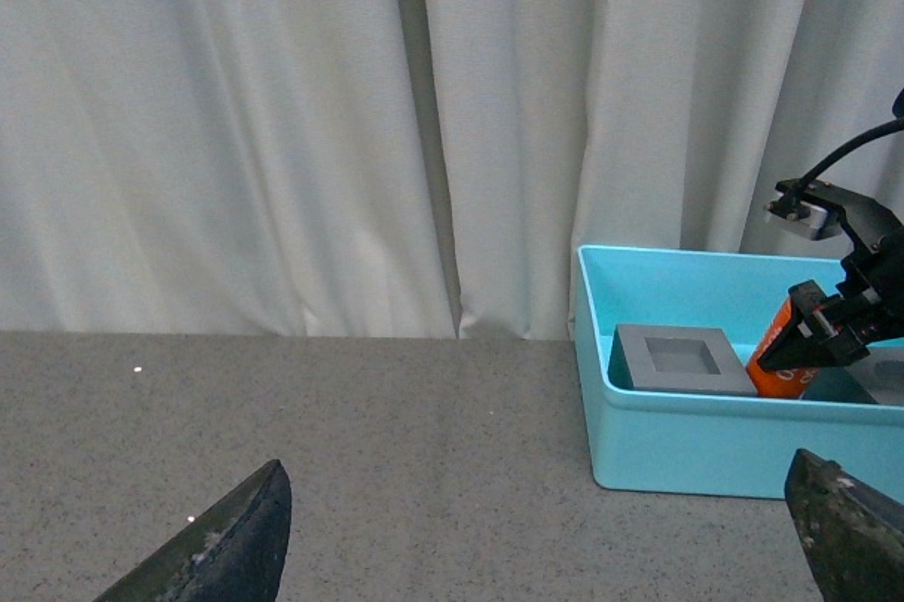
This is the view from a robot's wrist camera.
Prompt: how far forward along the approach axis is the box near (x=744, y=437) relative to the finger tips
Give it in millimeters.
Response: Ignoring sideways offset, the box near (x=744, y=437) is ahead of the fingertips along the gripper's axis by 252 mm.

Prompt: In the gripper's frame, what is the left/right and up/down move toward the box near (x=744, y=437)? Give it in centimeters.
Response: The sideways and vertical offset from the gripper's axis to the box near (x=744, y=437) is 17.7 cm right and 18.2 cm down.

